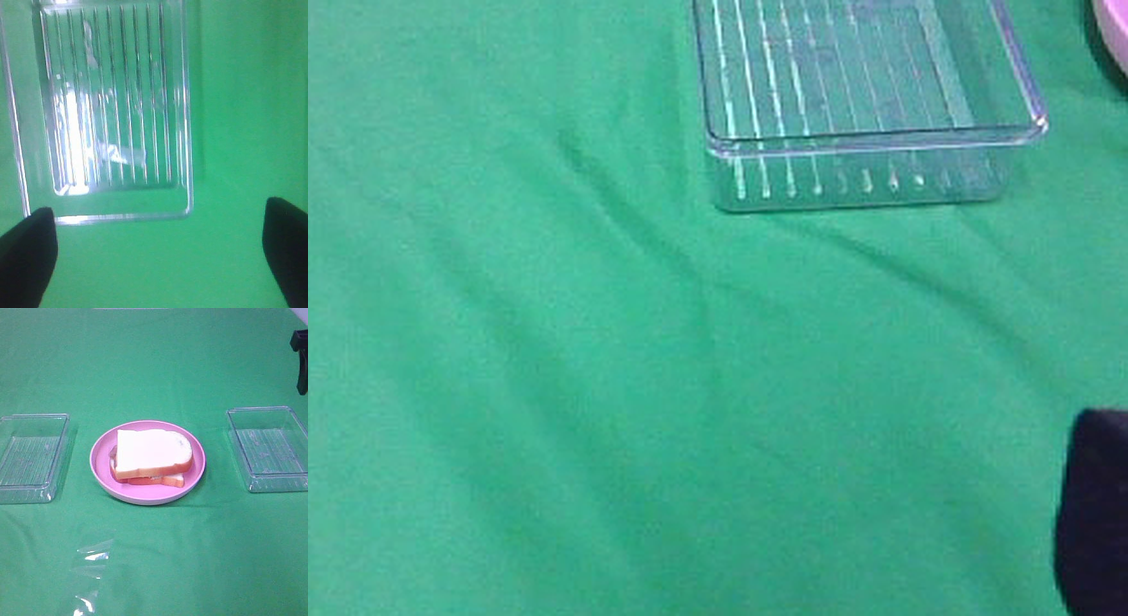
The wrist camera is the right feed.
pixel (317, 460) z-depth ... 0.384 m.
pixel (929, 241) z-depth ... 0.454 m.
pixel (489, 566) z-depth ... 0.366 m.
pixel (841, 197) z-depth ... 0.458 m.
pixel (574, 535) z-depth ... 0.374 m.
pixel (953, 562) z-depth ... 0.377 m.
